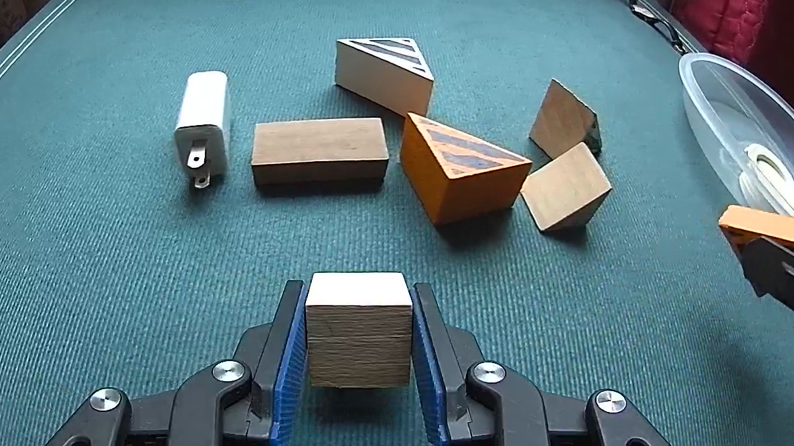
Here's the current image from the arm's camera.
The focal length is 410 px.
> Determine the physical width of the white striped wedge at 385,72. (Unit: millimeters) Return JSON.
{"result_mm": 38}
> What's the camera's distance to the pale cube at 358,329, in millimeters? Return JSON.
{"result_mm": 111}
> Of the two, the white charger at 202,121 and the white striped wedge at 385,72, which is closest to the camera? Return JSON.
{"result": "white charger"}
> What's the distance to the brown block at 318,148 from the camera position, in millimeters? Return JSON.
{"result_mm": 181}
